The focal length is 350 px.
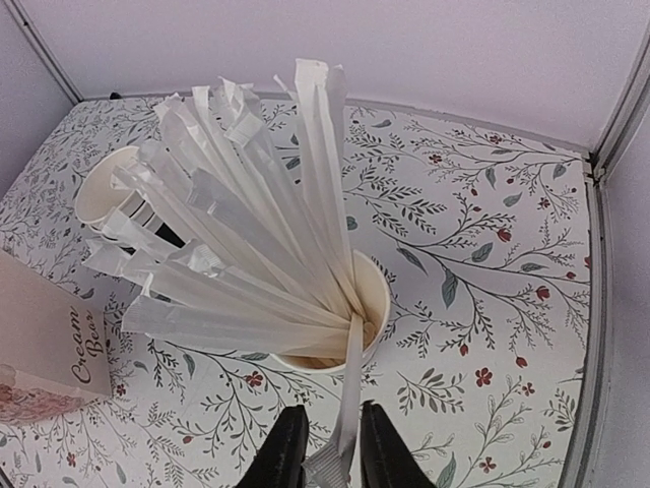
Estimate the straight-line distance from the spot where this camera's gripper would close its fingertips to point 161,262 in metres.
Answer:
0.098

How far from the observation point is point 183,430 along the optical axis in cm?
28.3

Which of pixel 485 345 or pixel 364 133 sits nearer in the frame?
pixel 485 345

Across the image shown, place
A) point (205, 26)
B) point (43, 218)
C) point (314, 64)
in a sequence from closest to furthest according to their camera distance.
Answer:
1. point (314, 64)
2. point (205, 26)
3. point (43, 218)

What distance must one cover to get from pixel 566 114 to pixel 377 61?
270mm

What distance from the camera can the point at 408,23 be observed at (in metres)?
0.361

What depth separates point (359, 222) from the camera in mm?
370

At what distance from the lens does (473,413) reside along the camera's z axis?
25.4 cm

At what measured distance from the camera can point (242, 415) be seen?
285 mm

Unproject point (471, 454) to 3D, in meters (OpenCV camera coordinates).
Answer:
(0.122, 0.178, 0.235)

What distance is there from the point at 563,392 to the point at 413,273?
0.617 ft

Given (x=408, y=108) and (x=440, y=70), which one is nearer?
(x=440, y=70)

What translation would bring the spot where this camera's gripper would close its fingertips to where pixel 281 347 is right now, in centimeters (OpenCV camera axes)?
(-2.7, 0.9, 10.1)

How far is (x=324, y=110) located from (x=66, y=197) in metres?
0.601

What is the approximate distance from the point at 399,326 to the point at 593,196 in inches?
11.80

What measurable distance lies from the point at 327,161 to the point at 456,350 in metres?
0.222

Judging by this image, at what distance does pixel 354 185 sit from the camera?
396mm

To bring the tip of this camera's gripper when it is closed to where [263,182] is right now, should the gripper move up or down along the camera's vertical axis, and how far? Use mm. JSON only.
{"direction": "up", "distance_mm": 77}

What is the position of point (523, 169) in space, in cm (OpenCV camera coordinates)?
(24.1, -8.9, 37.1)

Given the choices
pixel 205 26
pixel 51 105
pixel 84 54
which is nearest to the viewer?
pixel 205 26

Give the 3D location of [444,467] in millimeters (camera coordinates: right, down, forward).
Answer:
(98, 187, 235)

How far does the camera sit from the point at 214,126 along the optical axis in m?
0.138

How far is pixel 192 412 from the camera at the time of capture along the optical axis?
0.956 ft

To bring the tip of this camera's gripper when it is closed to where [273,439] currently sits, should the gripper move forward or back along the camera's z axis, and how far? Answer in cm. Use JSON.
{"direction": "back", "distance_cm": 2.0}

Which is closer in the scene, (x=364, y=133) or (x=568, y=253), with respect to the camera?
(x=568, y=253)

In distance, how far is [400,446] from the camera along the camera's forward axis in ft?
0.224

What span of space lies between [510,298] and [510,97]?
10.65 inches
